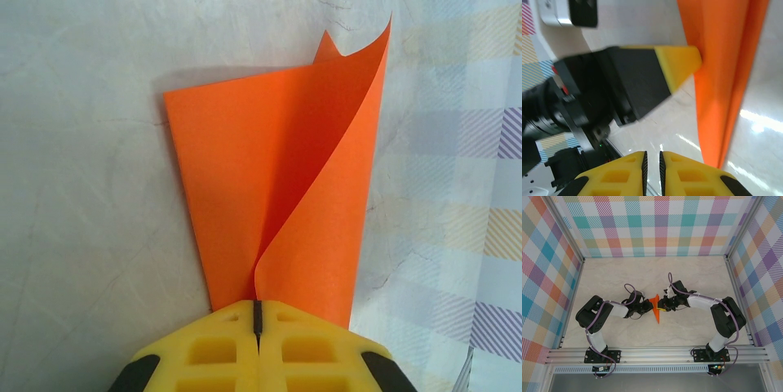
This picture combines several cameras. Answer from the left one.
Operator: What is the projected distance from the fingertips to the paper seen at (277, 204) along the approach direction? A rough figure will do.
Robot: That'd be 1 centimetre.
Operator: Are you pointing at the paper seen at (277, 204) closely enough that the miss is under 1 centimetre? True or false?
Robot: false
